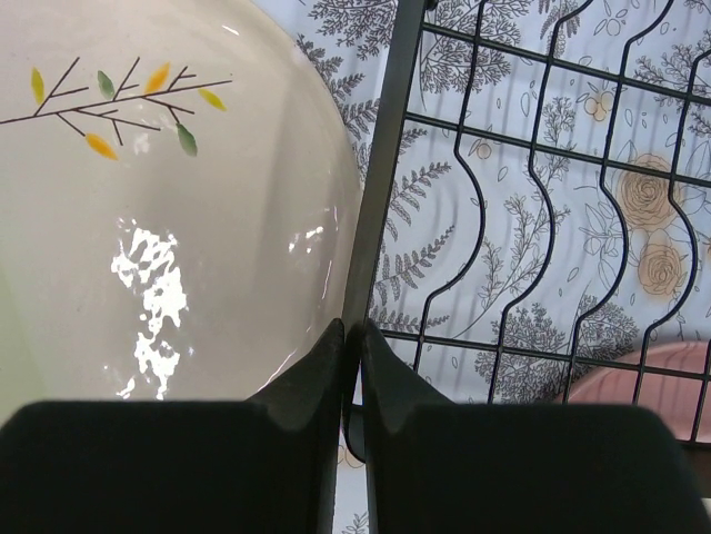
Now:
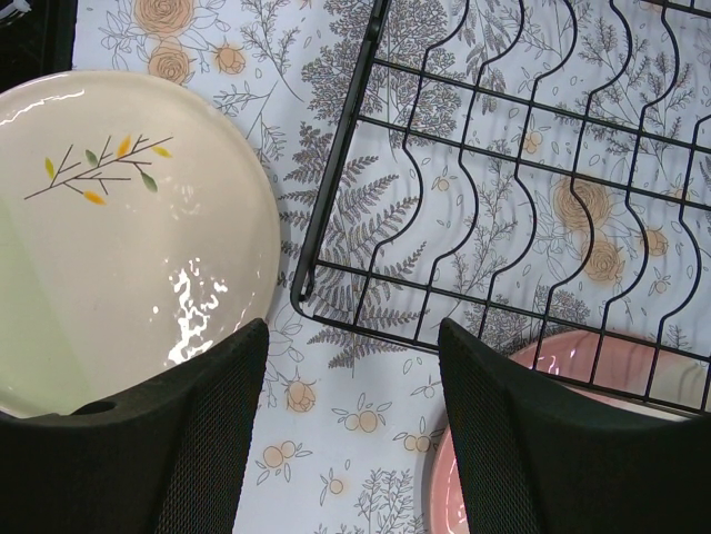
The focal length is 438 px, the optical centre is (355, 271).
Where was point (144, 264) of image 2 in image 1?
[50, 223]
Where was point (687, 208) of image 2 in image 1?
out of view
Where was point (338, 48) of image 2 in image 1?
out of view
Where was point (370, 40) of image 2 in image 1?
out of view
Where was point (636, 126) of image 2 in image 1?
out of view
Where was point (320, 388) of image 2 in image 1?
hidden
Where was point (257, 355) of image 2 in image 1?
on the gripper
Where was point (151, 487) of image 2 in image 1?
on the gripper
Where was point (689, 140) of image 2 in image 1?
out of view
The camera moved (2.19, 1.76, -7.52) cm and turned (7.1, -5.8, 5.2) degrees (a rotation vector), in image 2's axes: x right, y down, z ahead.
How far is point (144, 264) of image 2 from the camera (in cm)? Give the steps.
In image 1: (50, 223)
Lens distortion: small
Without the rotation = (50, 223) rotated by (-7.1, 5.8, -5.2) degrees = (112, 303)
Disparity in y = 303 − 264 = 39 px
Pixels from centre = 303 − 271 = 32 px
Depth = (focal length × move down − pixels from centre × move ahead) / disparity = (438 × 1.76 − 32 × (-7.52)) / 39 = (770.88 − (-240.64)) / 39 = 1011.52 / 39 = 25.9 cm
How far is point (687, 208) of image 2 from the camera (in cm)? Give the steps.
In image 1: out of view, so can't triangulate
Depth ≈ 29.1 cm
